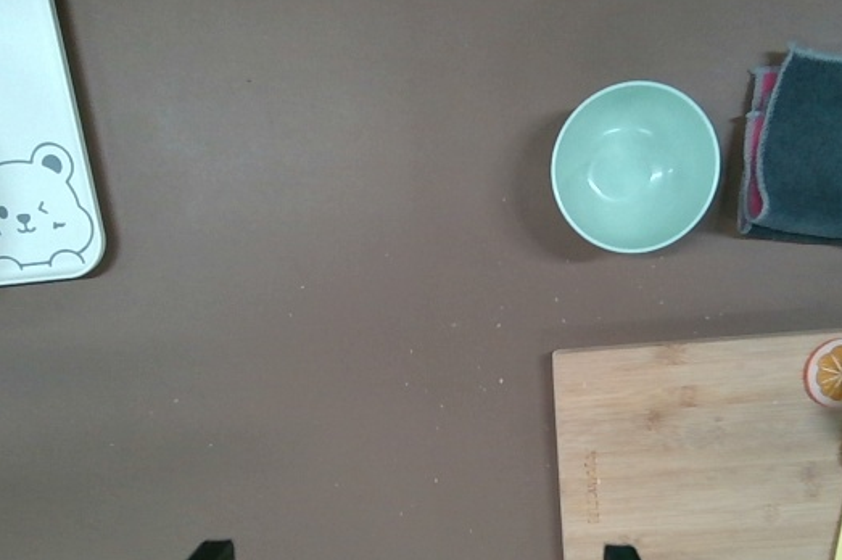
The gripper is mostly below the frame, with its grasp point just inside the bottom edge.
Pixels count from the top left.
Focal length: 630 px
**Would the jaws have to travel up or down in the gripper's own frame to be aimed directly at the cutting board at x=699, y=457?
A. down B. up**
A

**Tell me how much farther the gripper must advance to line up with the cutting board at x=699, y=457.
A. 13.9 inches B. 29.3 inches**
A

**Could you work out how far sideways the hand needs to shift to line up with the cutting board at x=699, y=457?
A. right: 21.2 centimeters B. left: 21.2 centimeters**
A

